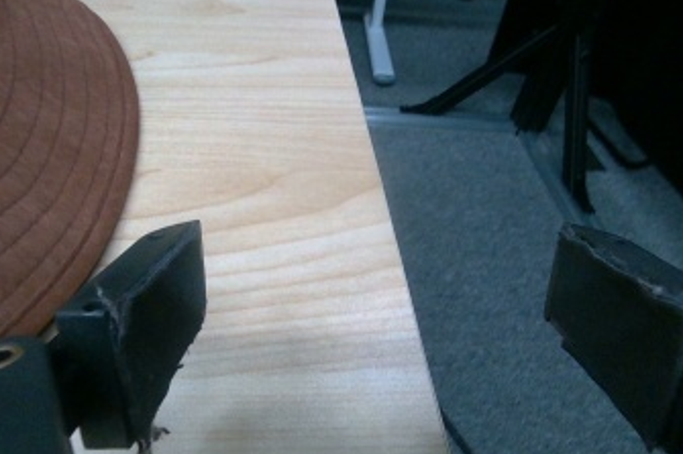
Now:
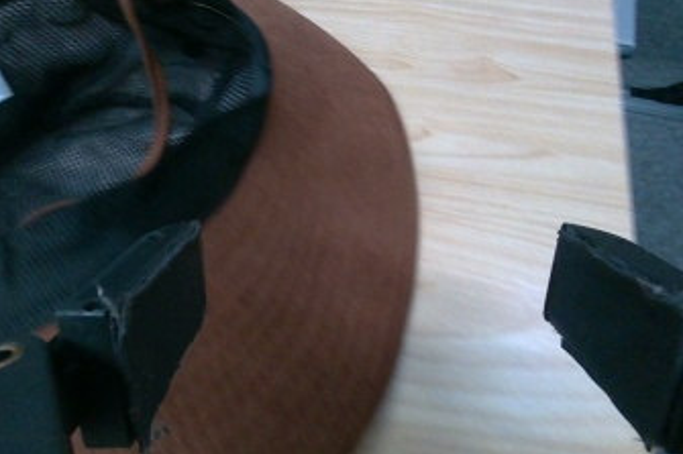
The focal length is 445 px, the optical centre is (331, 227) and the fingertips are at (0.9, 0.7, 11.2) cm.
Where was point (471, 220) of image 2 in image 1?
[201, 113]
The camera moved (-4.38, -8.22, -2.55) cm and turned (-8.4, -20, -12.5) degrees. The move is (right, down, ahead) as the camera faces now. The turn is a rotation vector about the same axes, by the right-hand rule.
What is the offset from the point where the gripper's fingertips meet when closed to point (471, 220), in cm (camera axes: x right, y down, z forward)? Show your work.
Same point in image 1: (201, 113)
Lens distortion: small
Corrected for the turn = (201, 113) rotated by (8.4, 20, 12.5) degrees = (392, 35)
Shift in y = 35 − 220 = -185 px
Pixels from centre = 35 − 227 = -192 px
Depth = (focal length × move down − pixels from centre × move ahead) ÷ shift = (445 × (-8.22) − (-192) × (-2.55)) ÷ (-185) = (-3657.9 − 489.6) ÷ (-185) = -4147.5 ÷ (-185) = 22.4 cm
Right of the camera = (x − centre x) × depth ÷ focal length = (471 − 331) × 22.4 ÷ 445 = 7.0 cm
Down from the camera = (y − centre y) × depth ÷ focal length = (220 − 227) × 22.4 ÷ 445 = -0.4 cm
Offset = (right, down, depth) − fingertips = (7.0, -0.4, 22.4) − (0.9, 0.7, 11.2) = (6.1, -1.1, 11.2) cm
Between the fingers? no
